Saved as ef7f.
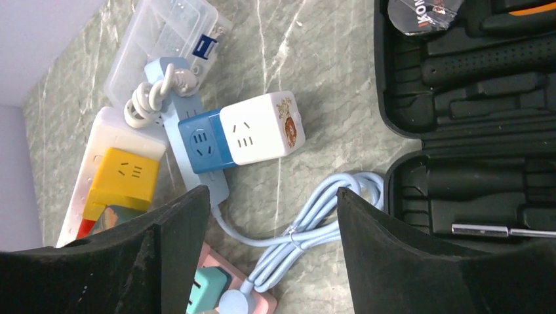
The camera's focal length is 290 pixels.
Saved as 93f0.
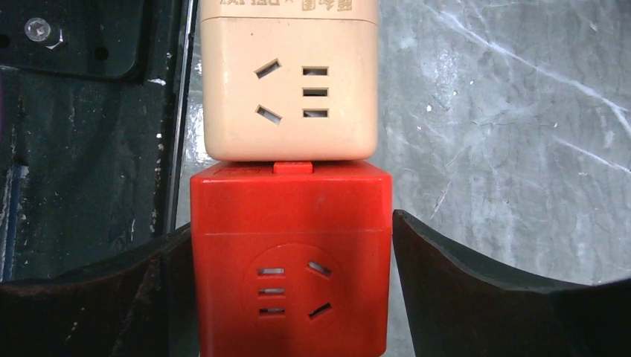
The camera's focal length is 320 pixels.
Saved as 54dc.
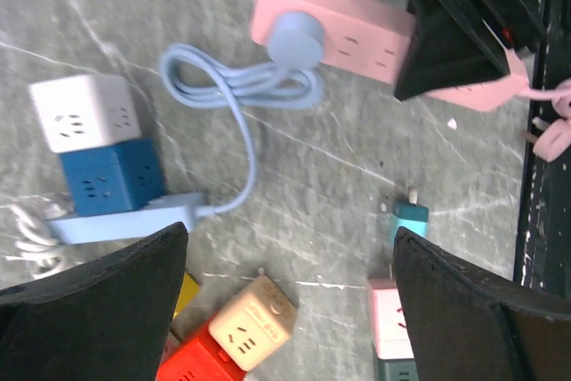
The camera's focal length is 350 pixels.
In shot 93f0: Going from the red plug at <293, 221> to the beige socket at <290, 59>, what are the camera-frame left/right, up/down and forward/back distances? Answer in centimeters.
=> 0.1cm left, then 4.8cm up, then 0.5cm forward
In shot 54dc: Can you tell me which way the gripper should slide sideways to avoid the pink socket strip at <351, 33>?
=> Left
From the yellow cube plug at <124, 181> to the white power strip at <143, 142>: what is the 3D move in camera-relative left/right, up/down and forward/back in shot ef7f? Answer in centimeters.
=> 1.4cm right, then 4.2cm up, then 1.5cm forward
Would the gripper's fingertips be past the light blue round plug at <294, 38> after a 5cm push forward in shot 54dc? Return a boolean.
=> False
